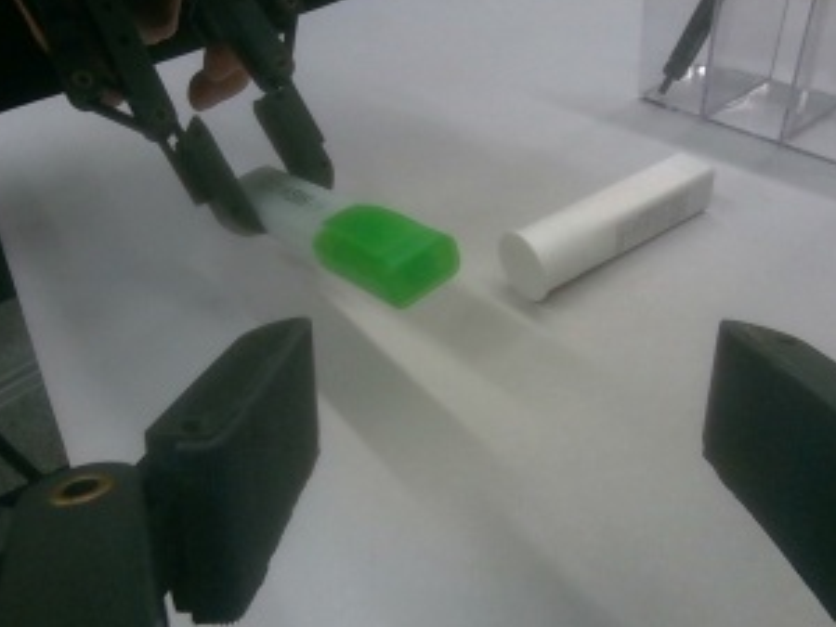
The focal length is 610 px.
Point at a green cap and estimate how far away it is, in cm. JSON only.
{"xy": [394, 254], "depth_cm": 16.2}
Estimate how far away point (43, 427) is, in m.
1.052
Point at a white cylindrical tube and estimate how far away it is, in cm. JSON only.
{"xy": [550, 252], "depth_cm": 20.6}
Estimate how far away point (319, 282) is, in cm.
24.7
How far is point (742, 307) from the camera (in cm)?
20.6
